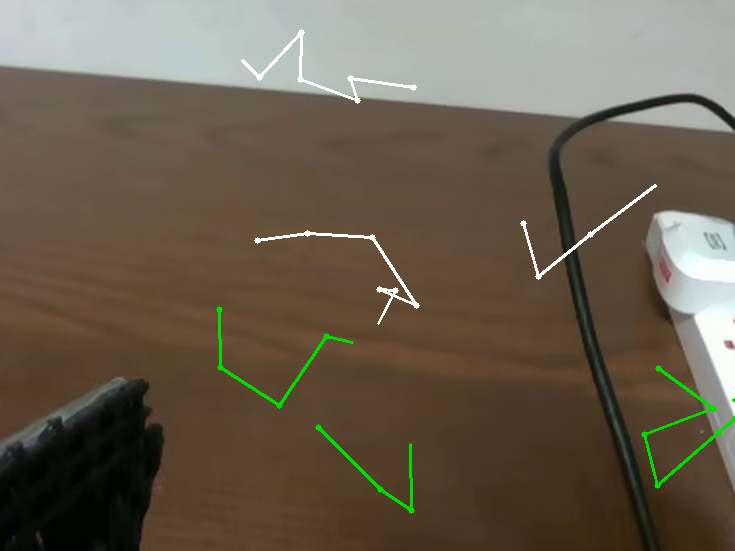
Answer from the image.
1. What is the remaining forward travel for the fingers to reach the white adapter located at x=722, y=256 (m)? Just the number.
0.216
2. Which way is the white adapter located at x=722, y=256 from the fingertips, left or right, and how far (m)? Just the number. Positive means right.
0.146
